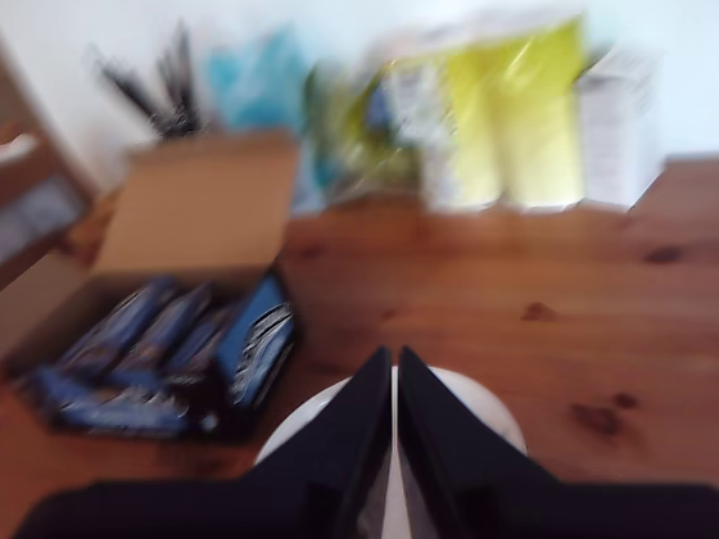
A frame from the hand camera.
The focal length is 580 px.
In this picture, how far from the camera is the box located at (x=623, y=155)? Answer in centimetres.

approx. 61.0 centimetres

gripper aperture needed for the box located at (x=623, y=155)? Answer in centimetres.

approx. 8.3 centimetres

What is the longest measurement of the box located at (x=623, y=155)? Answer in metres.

approx. 0.170 metres

